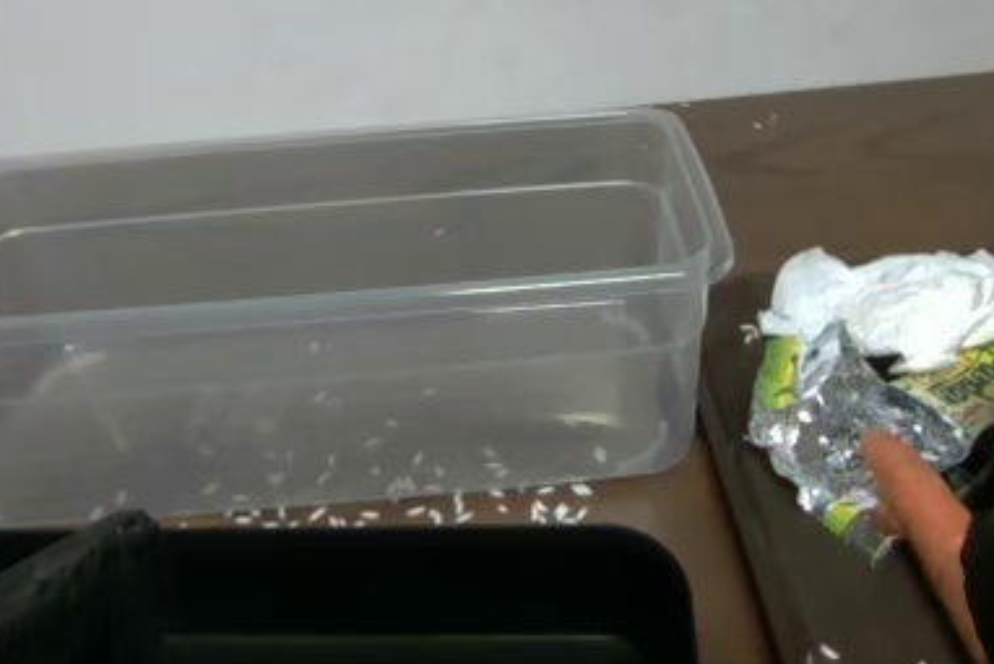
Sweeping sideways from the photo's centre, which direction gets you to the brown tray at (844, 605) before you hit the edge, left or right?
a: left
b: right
b: right
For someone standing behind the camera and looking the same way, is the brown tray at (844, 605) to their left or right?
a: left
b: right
b: right
